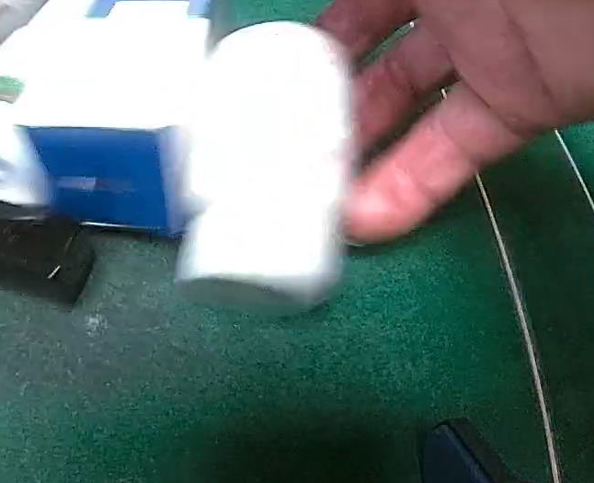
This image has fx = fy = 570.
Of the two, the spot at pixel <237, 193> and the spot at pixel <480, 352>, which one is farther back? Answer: The spot at pixel <480, 352>
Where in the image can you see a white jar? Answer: <271, 171>
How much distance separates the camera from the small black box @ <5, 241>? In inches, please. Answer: Approximately 4.5 inches
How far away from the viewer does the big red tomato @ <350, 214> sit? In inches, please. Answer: This photo doesn't show any big red tomato.
